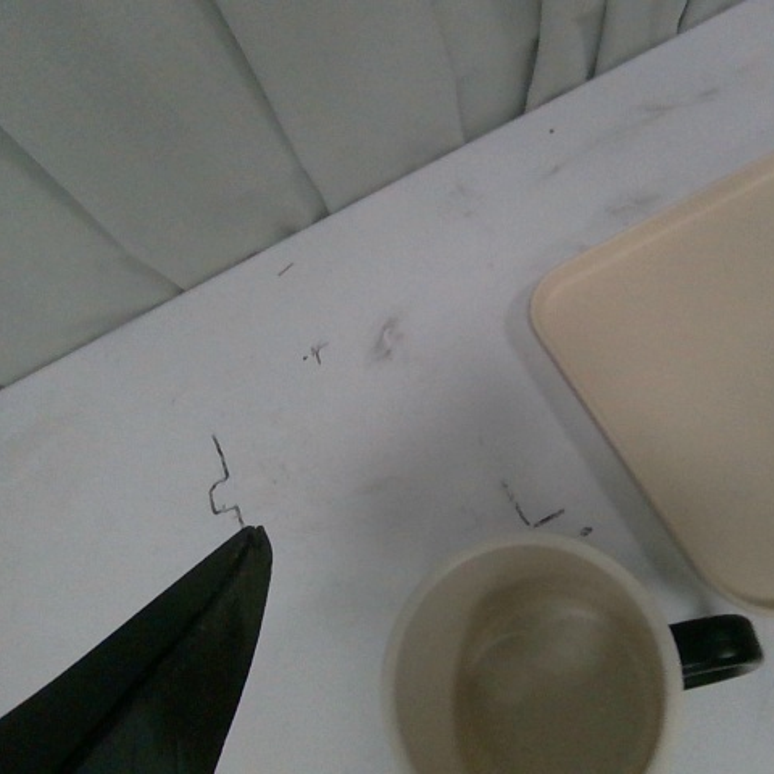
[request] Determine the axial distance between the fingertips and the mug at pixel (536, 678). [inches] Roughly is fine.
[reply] 4 inches
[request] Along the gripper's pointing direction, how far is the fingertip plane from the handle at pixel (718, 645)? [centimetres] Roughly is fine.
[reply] 6 centimetres
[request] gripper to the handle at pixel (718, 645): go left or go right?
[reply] Right
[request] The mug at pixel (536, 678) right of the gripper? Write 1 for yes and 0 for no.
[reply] 1
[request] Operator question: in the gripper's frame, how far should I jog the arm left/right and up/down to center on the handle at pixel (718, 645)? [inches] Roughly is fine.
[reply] Right 3 inches; down 4 inches
